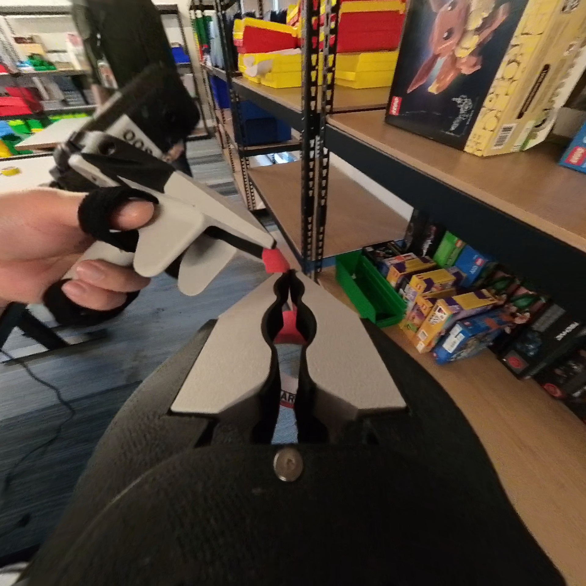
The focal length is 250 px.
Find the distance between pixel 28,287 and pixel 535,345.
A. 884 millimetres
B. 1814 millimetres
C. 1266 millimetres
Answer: A. 884 millimetres
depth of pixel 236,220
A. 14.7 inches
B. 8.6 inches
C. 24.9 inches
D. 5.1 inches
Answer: D. 5.1 inches
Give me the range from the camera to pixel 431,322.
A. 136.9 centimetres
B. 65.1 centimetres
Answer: B. 65.1 centimetres
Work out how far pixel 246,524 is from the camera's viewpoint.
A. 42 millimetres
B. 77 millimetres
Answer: A. 42 millimetres
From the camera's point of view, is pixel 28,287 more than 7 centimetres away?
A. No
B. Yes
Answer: B. Yes
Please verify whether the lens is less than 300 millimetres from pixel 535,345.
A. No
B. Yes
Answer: A. No
